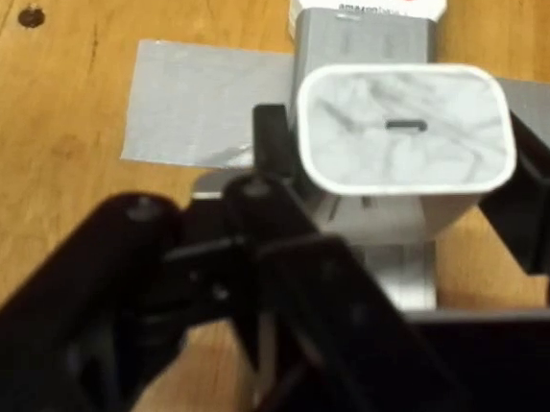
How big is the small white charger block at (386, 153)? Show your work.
Real size ≈ 4.3 cm
Endpoints: (299, 155), (514, 151)
Size in the image = sqrt((514 - 299)^2 + (155 - 151)^2) = 215 px
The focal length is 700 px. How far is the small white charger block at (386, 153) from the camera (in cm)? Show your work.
Depth = focal length * real size / size in the image = 700 * 4.3 / 215 = 14.0 cm
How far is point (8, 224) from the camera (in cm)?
21.4
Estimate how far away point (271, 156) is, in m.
0.145
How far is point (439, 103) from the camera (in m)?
0.144
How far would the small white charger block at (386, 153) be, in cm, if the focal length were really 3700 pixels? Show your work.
Depth = focal length * real size / size in the image = 3700 * 4.3 / 215 = 74.0 cm
